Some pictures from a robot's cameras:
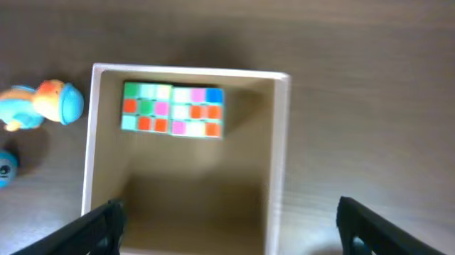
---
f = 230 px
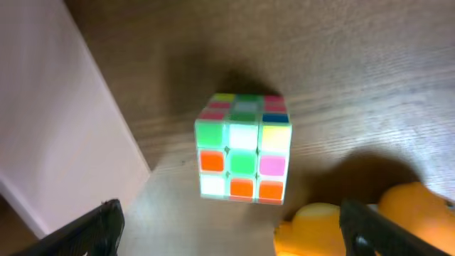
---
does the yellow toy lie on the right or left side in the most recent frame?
right
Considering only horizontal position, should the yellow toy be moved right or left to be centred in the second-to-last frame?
right
